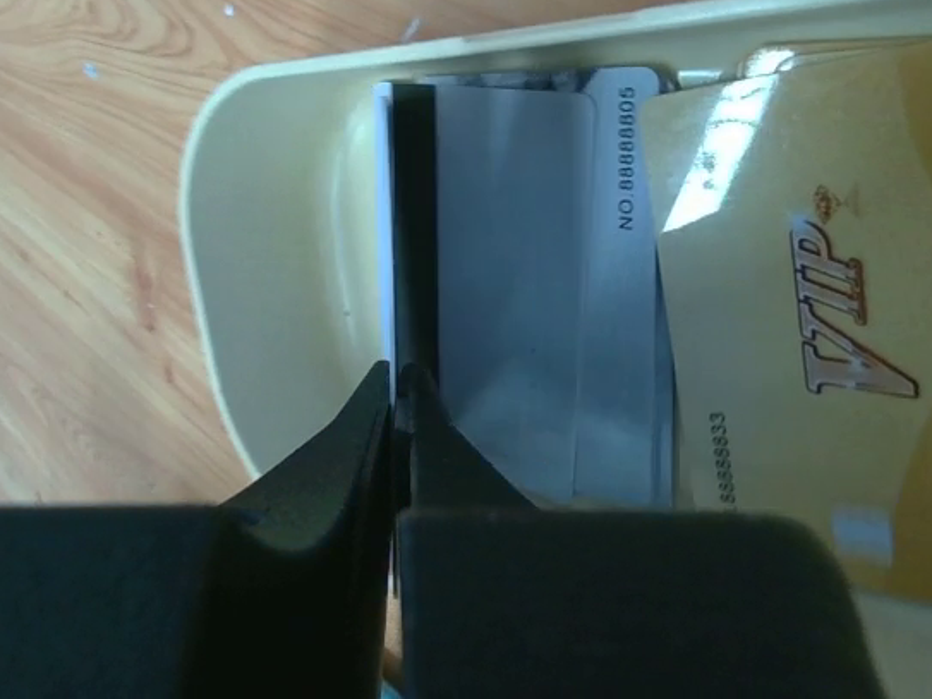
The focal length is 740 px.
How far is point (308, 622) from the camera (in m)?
0.051
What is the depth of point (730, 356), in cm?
12.5
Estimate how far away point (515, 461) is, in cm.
16.1
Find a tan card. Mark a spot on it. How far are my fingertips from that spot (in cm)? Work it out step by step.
Where the fingertips would meet: at (402, 380), depth ≈ 14.9 cm
Tan card: at (855, 176), depth ≈ 10.6 cm
Forward = object depth − fingertip depth = 10.6 − 14.9 = -4.3 cm
Right of the fingertips ≈ 6.7 cm
Down from the fingertips ≈ -3.5 cm
Distance = √(forward² + right² + down²) = √((-4.3)² + 6.7² + (-3.5)²) = 8.7 cm
